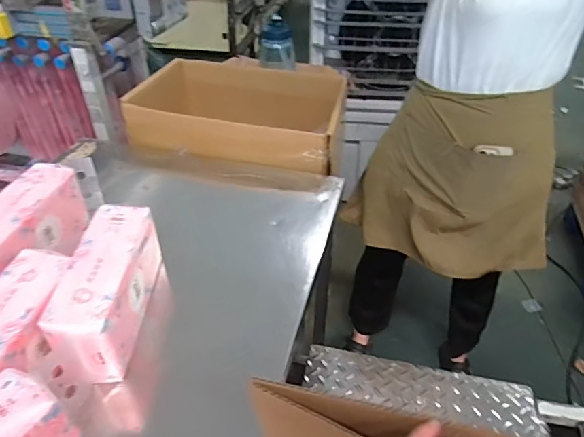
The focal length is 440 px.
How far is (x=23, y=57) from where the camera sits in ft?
5.112

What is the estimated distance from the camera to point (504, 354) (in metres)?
1.616

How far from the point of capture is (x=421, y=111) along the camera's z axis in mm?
908

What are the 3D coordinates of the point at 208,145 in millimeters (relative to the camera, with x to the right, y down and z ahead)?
(-204, -178, 1078)

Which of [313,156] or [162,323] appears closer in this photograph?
[162,323]

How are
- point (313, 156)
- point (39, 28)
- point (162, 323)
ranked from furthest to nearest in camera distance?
1. point (39, 28)
2. point (313, 156)
3. point (162, 323)

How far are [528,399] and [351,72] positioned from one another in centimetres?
132.5

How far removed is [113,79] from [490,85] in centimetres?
135.8

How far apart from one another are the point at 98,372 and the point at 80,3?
1.188 metres

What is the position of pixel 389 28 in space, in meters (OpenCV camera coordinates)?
(0.364, -0.716, 1.678)

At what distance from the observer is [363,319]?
1.462 meters

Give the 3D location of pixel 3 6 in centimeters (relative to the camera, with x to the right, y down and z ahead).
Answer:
(-91.8, -67.5, 138.6)

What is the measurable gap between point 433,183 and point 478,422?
510 mm

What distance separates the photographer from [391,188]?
1014 millimetres

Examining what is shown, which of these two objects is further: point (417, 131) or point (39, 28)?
point (39, 28)

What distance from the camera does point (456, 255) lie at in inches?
40.71

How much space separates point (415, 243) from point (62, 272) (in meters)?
0.757

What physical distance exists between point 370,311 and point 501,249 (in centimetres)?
52.6

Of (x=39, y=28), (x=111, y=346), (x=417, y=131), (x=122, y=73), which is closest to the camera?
(x=111, y=346)

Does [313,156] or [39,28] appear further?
[39,28]

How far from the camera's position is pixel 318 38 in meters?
1.714

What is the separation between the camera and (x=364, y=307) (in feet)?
4.747

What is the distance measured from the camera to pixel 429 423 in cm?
38.8
